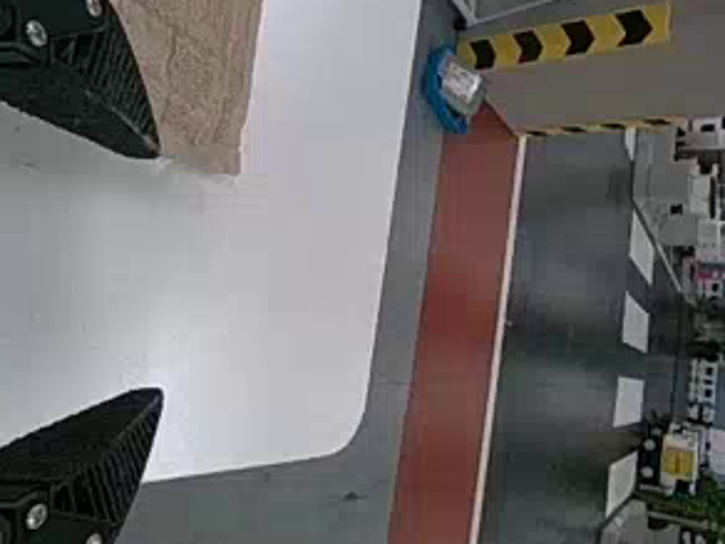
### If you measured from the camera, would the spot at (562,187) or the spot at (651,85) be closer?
spot at (651,85)

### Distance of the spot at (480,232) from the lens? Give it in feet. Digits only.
8.5

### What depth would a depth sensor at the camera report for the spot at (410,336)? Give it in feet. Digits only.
6.9

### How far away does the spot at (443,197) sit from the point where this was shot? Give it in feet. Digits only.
7.4

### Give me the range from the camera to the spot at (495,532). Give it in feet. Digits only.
9.8

